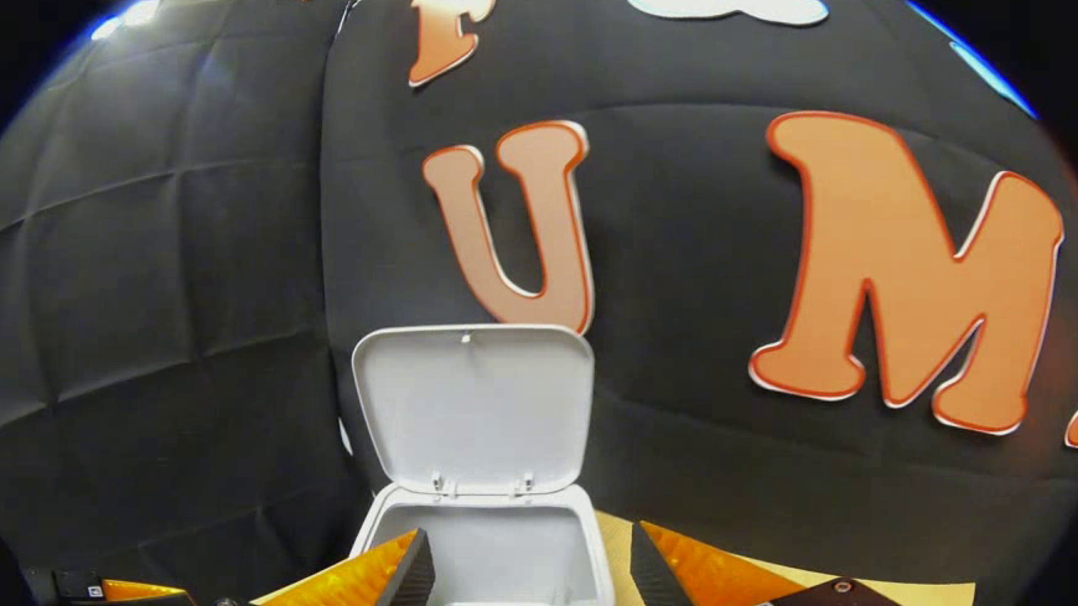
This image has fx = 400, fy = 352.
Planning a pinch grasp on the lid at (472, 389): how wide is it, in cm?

Close to 21.5 centimetres.

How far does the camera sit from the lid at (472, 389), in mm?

Looks like 354 millimetres.

